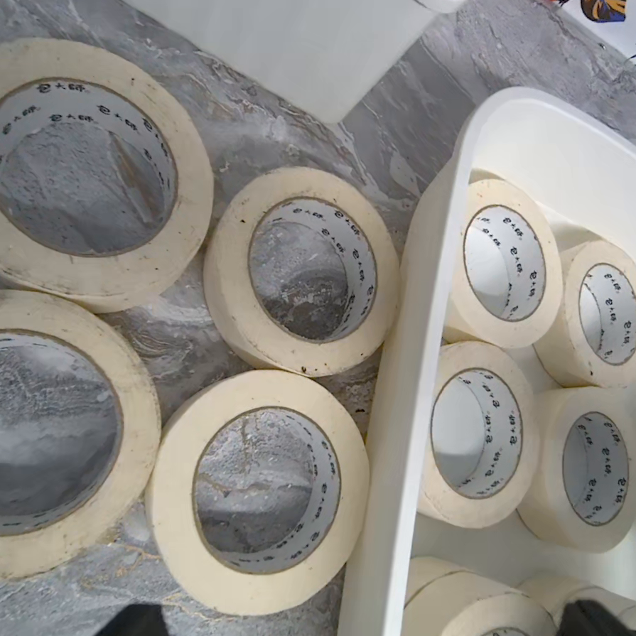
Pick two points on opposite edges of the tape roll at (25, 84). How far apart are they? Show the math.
Physical size ≈ 11.5 cm
Opposite edges: (32, 289), (107, 51)
Size in pixels = √((107 − 32)² + (289 − 51)²) = 250 px
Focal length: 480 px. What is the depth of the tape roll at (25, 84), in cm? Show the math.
Depth = focal length × physical size ÷ size in pixels = 480 × 11.5 ÷ 250 = 22.1 cm
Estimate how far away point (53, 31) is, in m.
0.254
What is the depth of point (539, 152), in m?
0.340
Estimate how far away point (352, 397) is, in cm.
31.6
